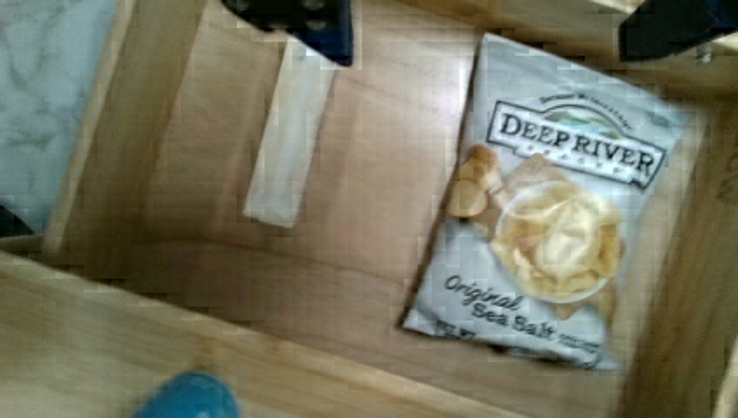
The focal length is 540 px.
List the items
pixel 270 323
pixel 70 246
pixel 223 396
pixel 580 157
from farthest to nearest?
pixel 270 323
pixel 580 157
pixel 70 246
pixel 223 396

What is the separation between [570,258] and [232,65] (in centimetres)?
23.8

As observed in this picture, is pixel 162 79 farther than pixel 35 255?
Yes

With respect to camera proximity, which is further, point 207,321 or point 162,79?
point 162,79

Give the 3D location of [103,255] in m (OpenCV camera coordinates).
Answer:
(-0.158, 0.030, 0.311)

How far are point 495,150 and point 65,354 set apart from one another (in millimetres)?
245

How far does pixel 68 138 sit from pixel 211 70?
11.7cm

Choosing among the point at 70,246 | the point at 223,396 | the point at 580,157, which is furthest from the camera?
the point at 580,157

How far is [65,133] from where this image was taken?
37.0 cm

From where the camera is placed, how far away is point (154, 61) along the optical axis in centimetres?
29.7

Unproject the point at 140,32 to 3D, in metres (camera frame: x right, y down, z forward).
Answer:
(-0.120, -0.087, 0.273)

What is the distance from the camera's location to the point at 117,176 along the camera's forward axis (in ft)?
0.98

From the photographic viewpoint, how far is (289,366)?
24.7 cm

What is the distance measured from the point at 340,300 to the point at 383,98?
13.3 cm

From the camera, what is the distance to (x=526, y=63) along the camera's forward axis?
32.6cm

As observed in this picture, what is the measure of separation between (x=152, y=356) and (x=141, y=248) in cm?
11.6

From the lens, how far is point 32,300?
0.805 feet

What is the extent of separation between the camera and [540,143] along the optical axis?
1.038ft

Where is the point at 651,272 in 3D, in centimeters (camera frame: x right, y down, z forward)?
(17.6, 4.4, 34.6)

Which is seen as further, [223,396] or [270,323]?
[270,323]

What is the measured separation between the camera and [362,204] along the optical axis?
34.6 centimetres

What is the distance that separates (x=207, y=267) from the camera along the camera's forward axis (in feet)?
1.13

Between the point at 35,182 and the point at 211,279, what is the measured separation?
14.7cm
